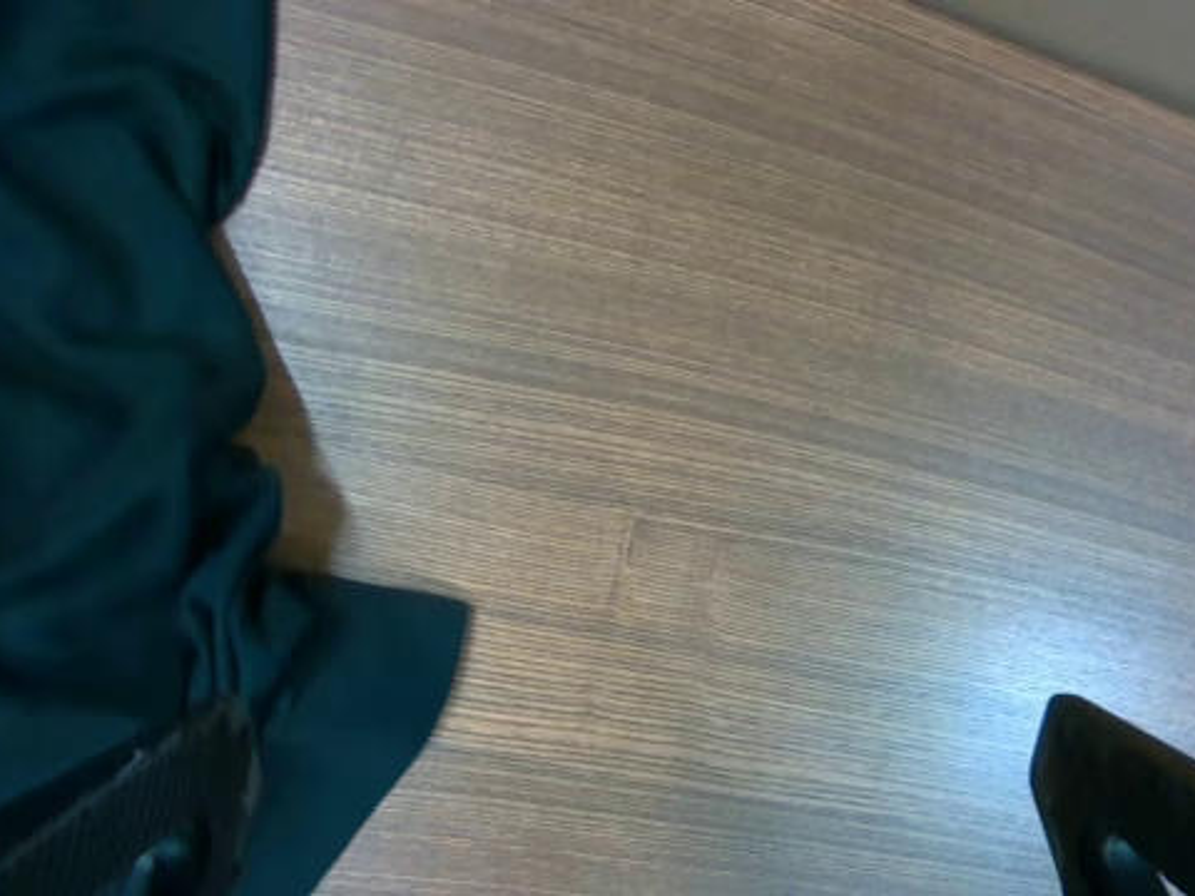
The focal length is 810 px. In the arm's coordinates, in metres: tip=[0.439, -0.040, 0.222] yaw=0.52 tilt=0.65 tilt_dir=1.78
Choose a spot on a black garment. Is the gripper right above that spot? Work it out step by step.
Black garment: pixel (70, 606)
Where the gripper would land: (513, 623)
Error right in the picture ~ -0.136 m
Error up in the picture ~ 0.008 m
Picture right, in the arm's axes = (cos(yaw), sin(yaw)) = (cos(0.52), sin(0.52)) = (0.868, 0.497)
Picture up, in the arm's axes = (-sin(yaw), cos(yaw)) = (-0.497, 0.868)
Move = error right * picture right + error up * picture up = -0.136 * (0.868, 0.497) + 0.008 * (-0.497, 0.868) = (-0.122, -0.061) m
Goal = tip + move = (0.439, -0.040) + (-0.122, -0.061) = (0.317, -0.101) m
Distance to move = sqrt((-0.122)**2 + (-0.061)**2) = 0.136 m
Lined up (within 0.02 m)? 0.136 >= 0.02, so no
